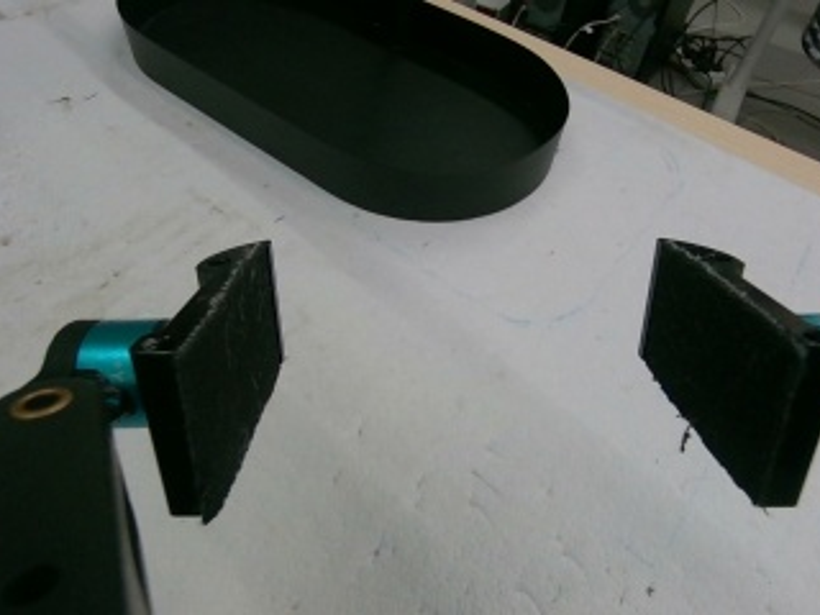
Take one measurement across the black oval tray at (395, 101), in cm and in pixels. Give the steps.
Actual size ~ 20.3 cm
Edges: (201, 110), (567, 110)
Size in the image = 567 - 201 = 366 px
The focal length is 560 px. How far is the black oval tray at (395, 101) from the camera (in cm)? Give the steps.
Distance = focal length * actual size / size in the image = 560 * 20.3 / 366 = 31.1 cm
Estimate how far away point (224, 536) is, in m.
0.174
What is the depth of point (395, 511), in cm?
18.4
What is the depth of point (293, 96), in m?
0.332
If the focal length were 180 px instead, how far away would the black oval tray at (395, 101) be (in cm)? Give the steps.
Distance = focal length * actual size / size in the image = 180 * 20.3 / 366 = 10.0 cm
